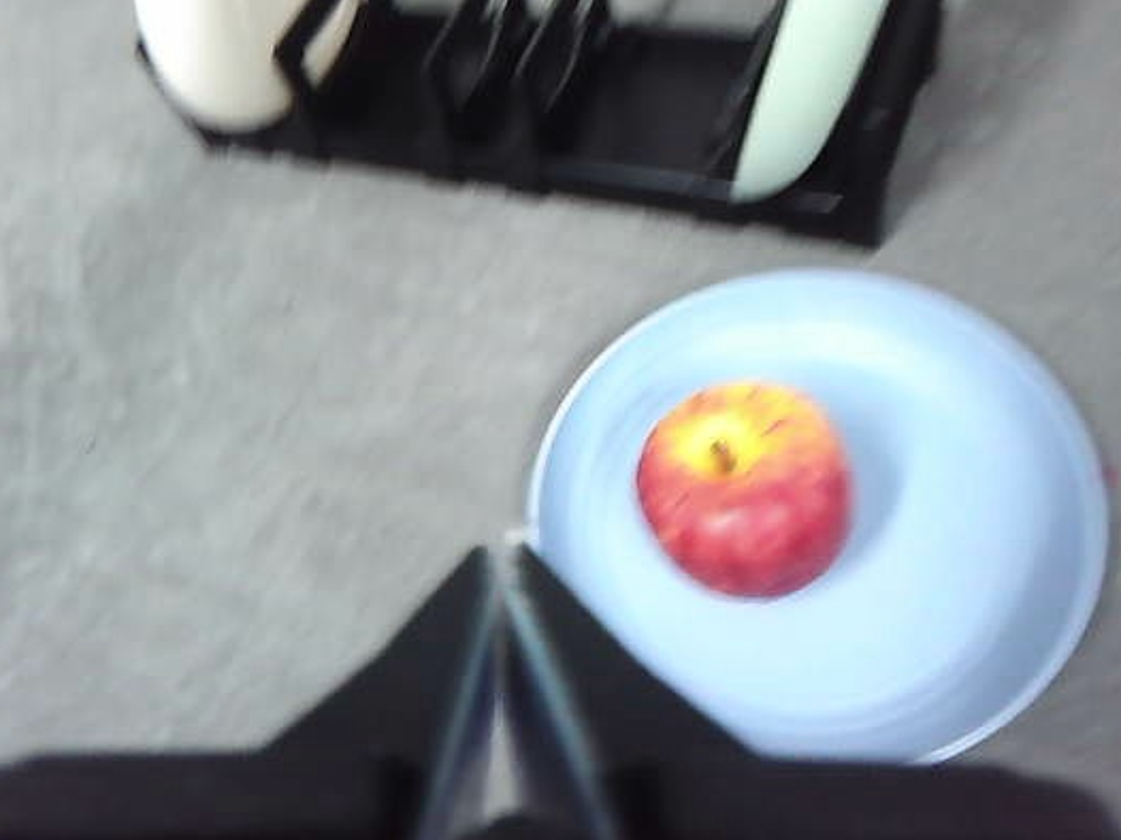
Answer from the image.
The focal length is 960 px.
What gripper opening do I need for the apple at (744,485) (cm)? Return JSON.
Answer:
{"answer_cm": 7.0}
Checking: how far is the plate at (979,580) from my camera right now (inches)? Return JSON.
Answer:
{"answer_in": 13.5}
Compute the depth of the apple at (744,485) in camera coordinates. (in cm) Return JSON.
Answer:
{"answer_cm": 31.3}
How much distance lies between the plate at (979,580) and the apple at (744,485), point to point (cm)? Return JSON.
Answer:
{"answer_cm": 10.1}
